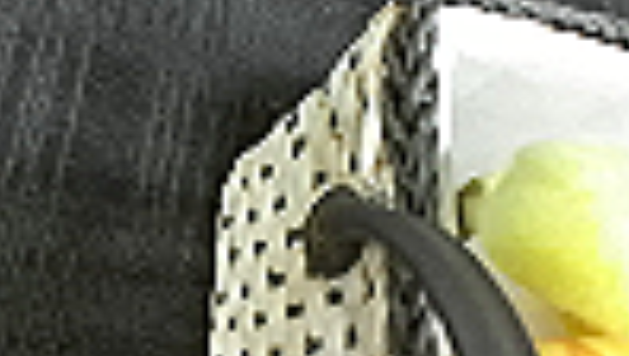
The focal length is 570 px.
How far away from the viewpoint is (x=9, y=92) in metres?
0.28

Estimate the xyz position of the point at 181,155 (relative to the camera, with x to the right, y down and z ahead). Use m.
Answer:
(-0.073, -0.012, 0.313)

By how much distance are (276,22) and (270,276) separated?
200 mm

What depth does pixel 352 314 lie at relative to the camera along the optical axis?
16.2 cm

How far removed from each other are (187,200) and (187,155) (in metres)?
0.03

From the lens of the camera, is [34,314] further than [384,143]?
Yes

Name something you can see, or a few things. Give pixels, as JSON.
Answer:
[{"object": "black cord", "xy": [466, 333]}]

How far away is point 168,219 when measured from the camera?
0.974ft

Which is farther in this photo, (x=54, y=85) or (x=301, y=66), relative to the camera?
(x=301, y=66)

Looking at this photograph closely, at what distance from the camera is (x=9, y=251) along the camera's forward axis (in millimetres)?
258

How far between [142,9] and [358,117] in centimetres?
20.4

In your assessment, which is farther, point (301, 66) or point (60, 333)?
point (301, 66)

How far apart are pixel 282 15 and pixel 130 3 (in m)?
0.10

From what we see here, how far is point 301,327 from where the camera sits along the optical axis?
19.3cm

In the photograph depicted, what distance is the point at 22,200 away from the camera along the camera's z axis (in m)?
0.27

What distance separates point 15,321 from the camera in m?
0.25

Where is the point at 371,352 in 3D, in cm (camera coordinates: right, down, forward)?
(1.5, 4.7, 14.8)

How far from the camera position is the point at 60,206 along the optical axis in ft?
0.90
